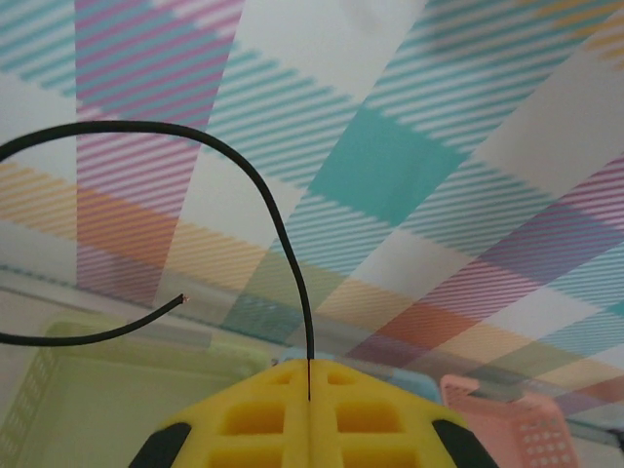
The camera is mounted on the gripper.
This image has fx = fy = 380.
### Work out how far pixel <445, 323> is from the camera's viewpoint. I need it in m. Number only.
0.447

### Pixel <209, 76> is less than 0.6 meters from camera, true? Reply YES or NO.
YES.

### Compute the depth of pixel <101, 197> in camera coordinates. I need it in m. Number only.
0.330

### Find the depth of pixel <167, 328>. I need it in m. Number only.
0.368

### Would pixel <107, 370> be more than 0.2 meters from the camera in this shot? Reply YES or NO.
YES.

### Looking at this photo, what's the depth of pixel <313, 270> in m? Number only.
0.388

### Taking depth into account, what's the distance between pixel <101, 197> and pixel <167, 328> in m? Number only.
0.135

